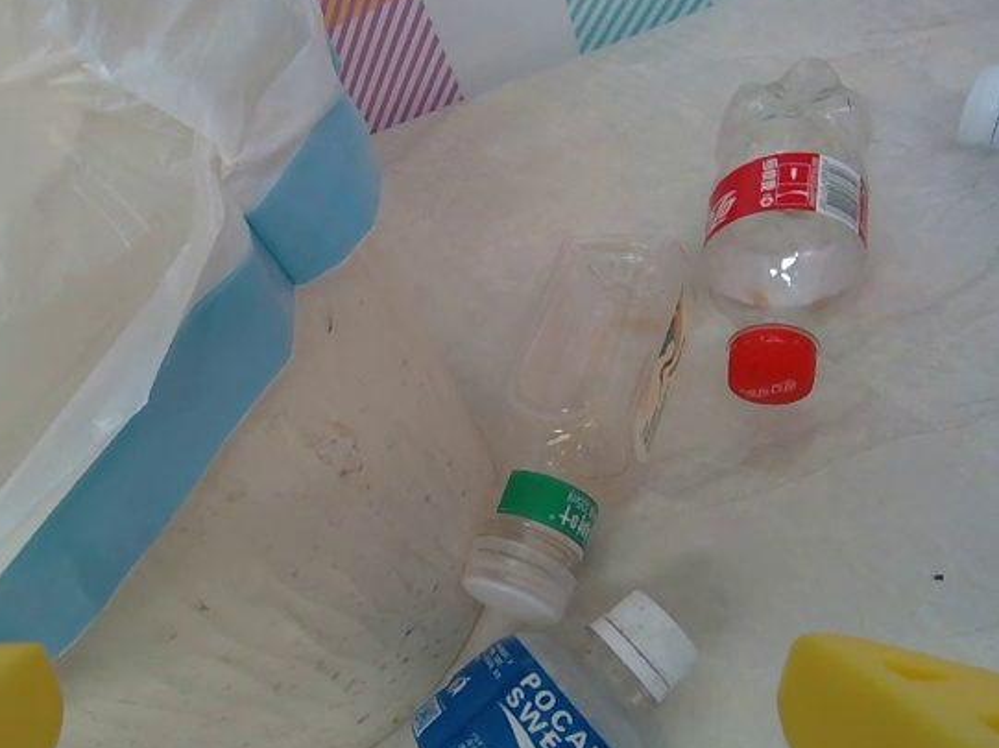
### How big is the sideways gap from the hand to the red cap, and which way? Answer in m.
About 0.134 m to the right.

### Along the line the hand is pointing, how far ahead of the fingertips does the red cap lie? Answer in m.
Roughly 0.181 m.

